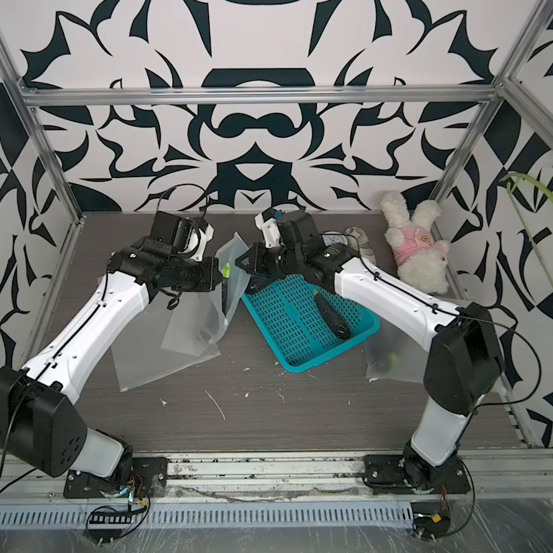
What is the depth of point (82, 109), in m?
0.98
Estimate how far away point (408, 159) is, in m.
1.12
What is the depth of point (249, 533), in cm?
69.6
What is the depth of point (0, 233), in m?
0.88
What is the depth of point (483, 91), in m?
0.94
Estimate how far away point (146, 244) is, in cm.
61.7
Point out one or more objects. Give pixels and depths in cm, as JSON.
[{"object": "aluminium frame rail front", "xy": [539, 479], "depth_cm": 76.4}, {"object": "white plush bunny pink shirt", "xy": [419, 254], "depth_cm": 100.9}, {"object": "dark eggplant five", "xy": [338, 323], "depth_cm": 93.1}]
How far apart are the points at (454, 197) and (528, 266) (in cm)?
34.4
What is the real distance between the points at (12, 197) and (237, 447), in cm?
80.0
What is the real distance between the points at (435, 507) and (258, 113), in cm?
97.6
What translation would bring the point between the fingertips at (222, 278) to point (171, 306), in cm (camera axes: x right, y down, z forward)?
-8.7, 4.2, -12.4
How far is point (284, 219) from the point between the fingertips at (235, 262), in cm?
21.0
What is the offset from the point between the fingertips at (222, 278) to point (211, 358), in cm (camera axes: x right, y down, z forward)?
-3.0, 20.3, 10.8
